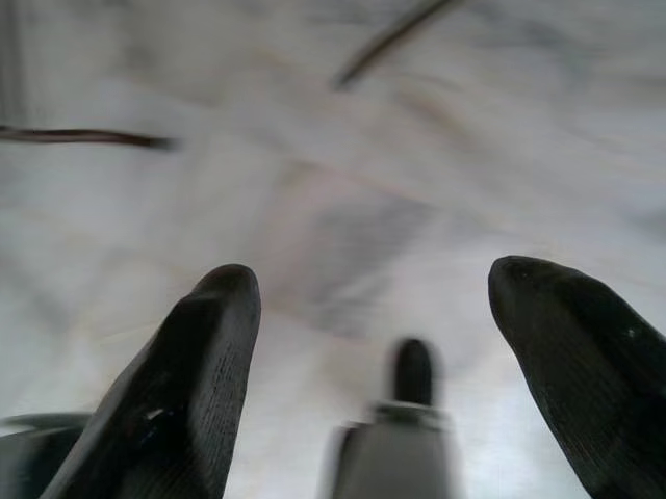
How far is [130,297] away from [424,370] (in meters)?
0.52

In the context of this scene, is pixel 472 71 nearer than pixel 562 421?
No

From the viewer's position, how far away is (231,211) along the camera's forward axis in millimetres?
752

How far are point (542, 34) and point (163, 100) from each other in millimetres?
715

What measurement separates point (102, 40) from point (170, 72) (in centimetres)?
17.0

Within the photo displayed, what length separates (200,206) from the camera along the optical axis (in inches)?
29.85

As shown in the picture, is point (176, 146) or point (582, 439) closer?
point (582, 439)

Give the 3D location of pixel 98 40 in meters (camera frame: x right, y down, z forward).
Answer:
(-0.467, -0.414, 0.830)

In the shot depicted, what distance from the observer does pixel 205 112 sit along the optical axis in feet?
2.55

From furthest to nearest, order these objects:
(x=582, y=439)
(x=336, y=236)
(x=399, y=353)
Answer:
1. (x=336, y=236)
2. (x=399, y=353)
3. (x=582, y=439)

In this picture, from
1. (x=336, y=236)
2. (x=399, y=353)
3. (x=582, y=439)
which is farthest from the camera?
(x=336, y=236)

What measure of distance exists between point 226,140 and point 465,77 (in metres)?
0.45

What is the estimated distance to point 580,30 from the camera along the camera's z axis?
765 millimetres

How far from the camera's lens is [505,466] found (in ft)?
1.84

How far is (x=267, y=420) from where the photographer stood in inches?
25.91

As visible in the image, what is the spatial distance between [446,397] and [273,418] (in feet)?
0.88

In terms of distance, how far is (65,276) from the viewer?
30.30 inches

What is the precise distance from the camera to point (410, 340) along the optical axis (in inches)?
24.86

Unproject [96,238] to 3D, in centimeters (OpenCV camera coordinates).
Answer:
(-43.7, -1.6, 77.1)

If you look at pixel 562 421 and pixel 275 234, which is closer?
pixel 562 421

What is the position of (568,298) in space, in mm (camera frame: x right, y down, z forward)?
(41, 9, 73)

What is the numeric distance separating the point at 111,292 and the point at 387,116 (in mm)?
588

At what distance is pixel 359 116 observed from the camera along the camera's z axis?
0.75 m
